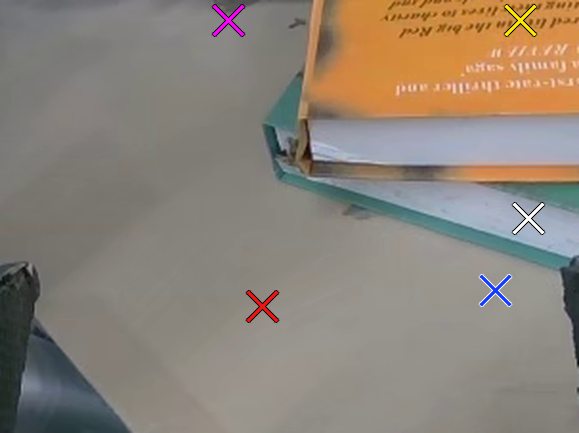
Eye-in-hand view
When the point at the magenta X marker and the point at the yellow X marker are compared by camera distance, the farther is the point at the magenta X marker.
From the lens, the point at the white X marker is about 25.3 centimetres away.
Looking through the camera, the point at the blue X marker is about 26.1 centimetres away.
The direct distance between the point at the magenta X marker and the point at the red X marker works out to 16.3 centimetres.
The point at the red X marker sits 27.0 centimetres from the camera.
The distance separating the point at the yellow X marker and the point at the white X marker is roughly 6.5 centimetres.
